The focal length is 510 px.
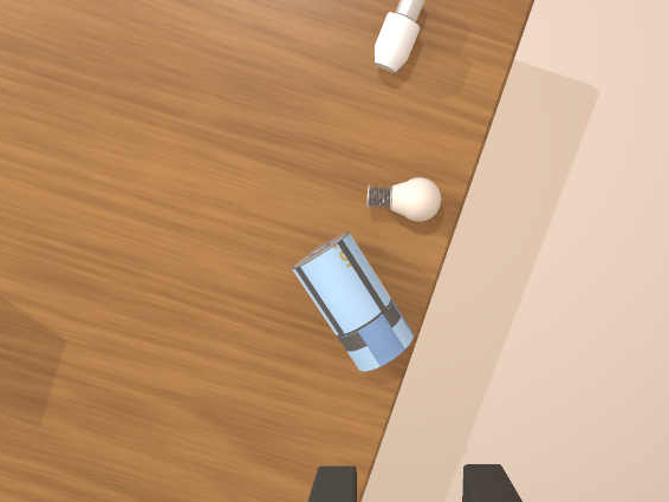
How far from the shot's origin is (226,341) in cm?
27.6

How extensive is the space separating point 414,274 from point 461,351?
2.860ft

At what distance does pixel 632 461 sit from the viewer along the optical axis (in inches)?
43.06

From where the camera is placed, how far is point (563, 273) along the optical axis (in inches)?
40.55

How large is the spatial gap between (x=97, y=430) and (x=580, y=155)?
0.981 metres

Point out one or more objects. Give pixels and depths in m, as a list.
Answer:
- battery (354,302): 0.233 m
- bulb (408,199): 0.236 m
- plug (398,32): 0.226 m

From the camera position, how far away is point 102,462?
0.295 metres

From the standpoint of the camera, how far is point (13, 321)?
0.928 feet

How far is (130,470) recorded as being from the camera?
0.294 m

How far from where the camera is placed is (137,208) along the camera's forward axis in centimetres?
26.7

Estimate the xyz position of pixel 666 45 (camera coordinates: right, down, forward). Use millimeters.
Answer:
(643, -399, 937)

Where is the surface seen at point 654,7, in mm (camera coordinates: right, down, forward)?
(612, -466, 927)

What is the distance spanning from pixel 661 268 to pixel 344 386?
1.003m

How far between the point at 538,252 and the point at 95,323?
93.0cm

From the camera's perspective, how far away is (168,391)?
284 millimetres
